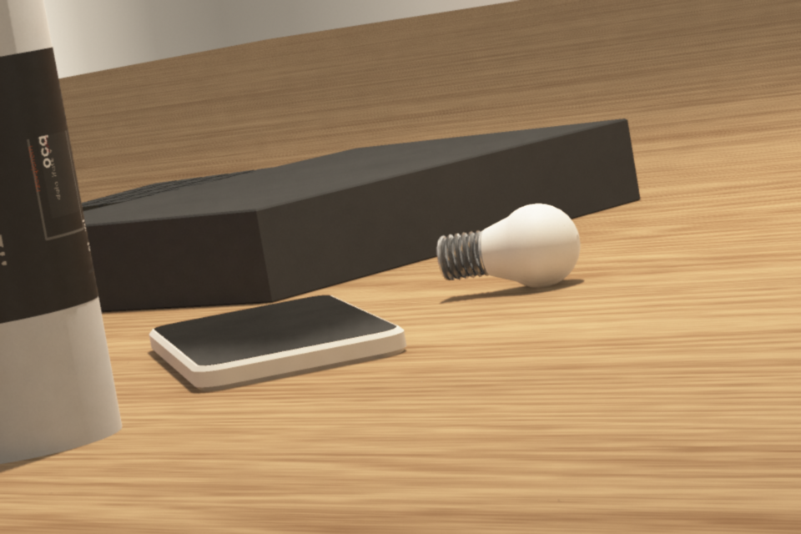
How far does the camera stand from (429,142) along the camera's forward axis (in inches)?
52.50

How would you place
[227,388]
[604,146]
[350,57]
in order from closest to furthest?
[227,388], [604,146], [350,57]

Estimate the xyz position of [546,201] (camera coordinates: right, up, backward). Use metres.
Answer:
(0.063, 0.028, -1.222)

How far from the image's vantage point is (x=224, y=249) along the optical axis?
1.12 m

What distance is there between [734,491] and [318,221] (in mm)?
546

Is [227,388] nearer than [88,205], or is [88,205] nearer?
[227,388]

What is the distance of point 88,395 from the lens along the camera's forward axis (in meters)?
0.82

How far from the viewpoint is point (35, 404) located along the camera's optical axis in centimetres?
80.9

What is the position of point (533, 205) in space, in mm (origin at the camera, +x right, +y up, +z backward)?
(47, 22, -1002)

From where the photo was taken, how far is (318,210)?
1.13 meters

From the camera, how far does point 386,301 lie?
104.6 centimetres

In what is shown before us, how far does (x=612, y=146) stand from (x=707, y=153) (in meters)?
0.21

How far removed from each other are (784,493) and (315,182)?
2.058ft

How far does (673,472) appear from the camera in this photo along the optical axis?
0.63 m

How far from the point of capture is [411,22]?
6314mm

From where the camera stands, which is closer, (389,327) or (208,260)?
(389,327)

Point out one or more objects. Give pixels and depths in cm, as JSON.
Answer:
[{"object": "phone", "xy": [274, 341], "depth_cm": 91.6}]

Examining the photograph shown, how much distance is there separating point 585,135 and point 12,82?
478 millimetres
